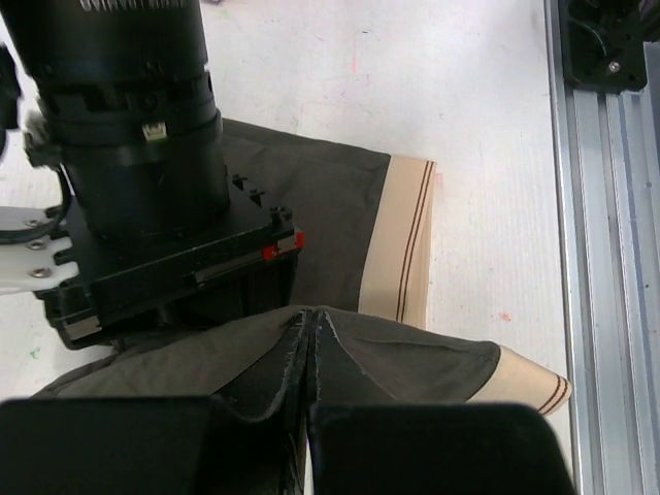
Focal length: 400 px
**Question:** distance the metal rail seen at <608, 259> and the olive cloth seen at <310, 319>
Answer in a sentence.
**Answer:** A straight line from the metal rail seen at <608, 259> to the olive cloth seen at <310, 319> would be 11.3 in long.

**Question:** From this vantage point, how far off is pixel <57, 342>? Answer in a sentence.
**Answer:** Pixel <57, 342> has a depth from the camera of 10.4 in.

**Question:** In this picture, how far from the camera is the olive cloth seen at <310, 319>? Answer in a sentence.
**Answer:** The range from the camera to the olive cloth seen at <310, 319> is 5.3 in.

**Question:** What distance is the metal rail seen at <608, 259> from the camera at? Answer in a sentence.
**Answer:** The distance from the camera to the metal rail seen at <608, 259> is 12.4 in.

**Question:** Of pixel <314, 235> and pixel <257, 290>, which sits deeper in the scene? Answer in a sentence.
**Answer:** When pixel <314, 235> and pixel <257, 290> are compared by camera distance, the farther is pixel <314, 235>.

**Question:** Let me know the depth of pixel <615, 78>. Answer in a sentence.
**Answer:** From the lens, pixel <615, 78> is about 13.4 in away.

